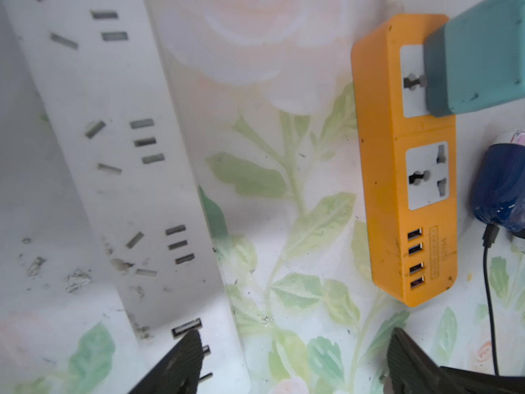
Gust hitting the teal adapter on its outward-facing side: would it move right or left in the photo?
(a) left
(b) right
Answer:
a
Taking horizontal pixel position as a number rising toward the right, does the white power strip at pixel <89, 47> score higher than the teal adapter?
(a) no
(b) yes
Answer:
a
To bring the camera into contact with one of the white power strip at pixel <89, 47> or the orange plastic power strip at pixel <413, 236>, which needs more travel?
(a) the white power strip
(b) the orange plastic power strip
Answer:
b
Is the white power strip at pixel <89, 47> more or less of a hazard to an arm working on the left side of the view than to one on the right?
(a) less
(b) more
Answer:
b
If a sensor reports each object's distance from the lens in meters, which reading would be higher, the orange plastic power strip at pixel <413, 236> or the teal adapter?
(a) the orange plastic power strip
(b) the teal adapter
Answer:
a
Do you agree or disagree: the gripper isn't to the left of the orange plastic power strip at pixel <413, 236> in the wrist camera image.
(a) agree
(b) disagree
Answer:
b
